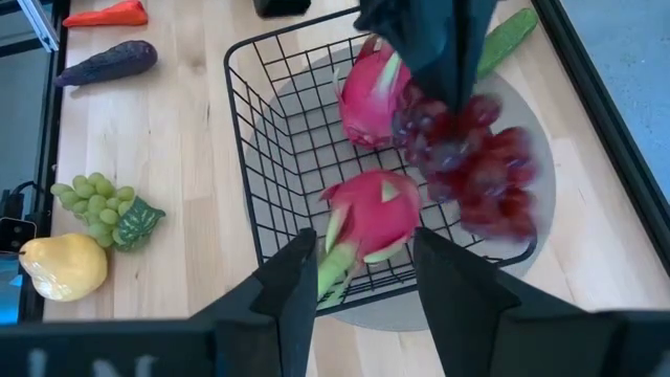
Would the hand remain short of the green cucumber at 507,38 following a 28 inches forward move along its axis? Yes or no?
=> No.
Is the green cucumber at 507,38 left or right of the gripper, and by how much in inches? Just the number. Positive means right.
=> 8.3
